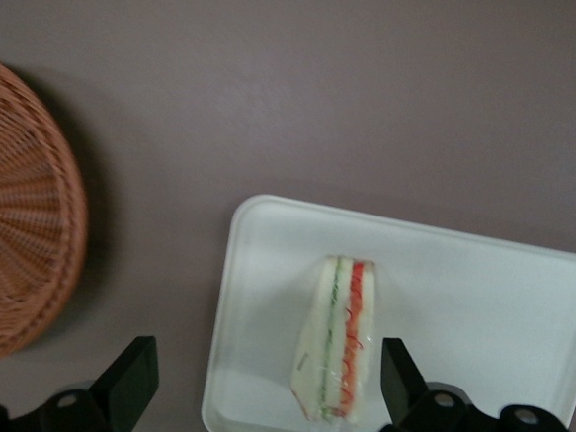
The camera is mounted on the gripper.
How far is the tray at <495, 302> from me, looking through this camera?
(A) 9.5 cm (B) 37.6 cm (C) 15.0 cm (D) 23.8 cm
(B) 37.6 cm
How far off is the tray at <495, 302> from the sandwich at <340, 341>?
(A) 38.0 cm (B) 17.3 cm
(B) 17.3 cm
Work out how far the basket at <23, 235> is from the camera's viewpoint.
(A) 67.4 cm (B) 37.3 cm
(B) 37.3 cm
